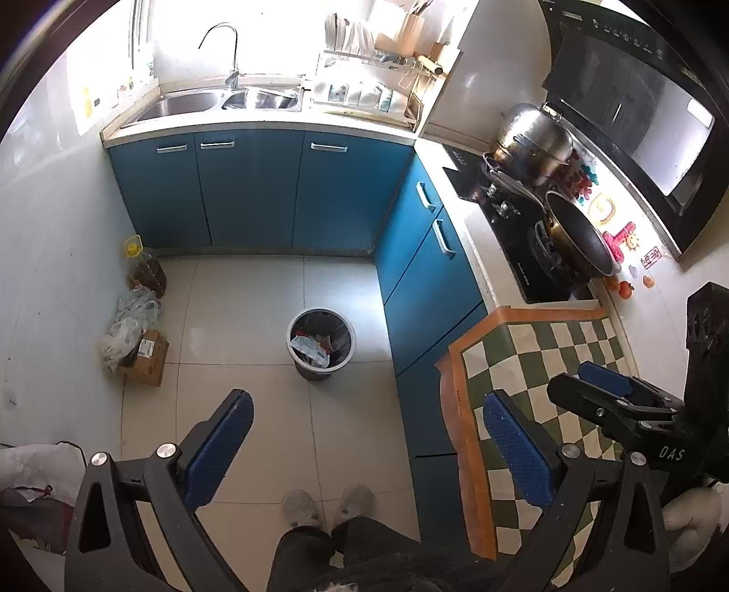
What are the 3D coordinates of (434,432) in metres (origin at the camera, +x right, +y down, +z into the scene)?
(0.221, 0.389, 0.785)

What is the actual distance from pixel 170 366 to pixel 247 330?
39.7 cm

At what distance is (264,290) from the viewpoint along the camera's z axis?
1.25 meters

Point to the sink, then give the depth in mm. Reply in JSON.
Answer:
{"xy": [192, 103], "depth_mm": 784}

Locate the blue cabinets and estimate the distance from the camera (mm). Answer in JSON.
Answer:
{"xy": [255, 187], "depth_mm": 954}

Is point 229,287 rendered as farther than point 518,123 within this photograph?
Yes

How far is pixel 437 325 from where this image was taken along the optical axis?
0.79 meters

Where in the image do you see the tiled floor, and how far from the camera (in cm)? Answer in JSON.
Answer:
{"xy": [255, 319], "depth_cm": 117.6}

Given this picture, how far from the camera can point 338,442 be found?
100.2 cm

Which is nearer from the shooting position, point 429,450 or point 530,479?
point 530,479

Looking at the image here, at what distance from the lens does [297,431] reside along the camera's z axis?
985 mm

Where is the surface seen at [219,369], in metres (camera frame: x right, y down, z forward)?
(-0.602, 0.252, 1.023)

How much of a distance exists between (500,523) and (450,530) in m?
0.34

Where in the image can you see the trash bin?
(320, 343)

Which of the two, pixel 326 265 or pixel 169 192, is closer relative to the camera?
pixel 169 192

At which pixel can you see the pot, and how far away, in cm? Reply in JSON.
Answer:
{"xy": [531, 137], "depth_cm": 63.0}

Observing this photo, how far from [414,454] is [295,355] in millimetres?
559

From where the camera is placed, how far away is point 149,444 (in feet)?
2.51

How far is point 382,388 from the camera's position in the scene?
1160mm

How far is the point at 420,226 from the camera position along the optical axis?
35.00 inches

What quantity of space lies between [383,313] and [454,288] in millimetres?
659

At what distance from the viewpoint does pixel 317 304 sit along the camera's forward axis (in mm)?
1290

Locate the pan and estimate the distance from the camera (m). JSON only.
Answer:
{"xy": [579, 232], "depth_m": 0.664}
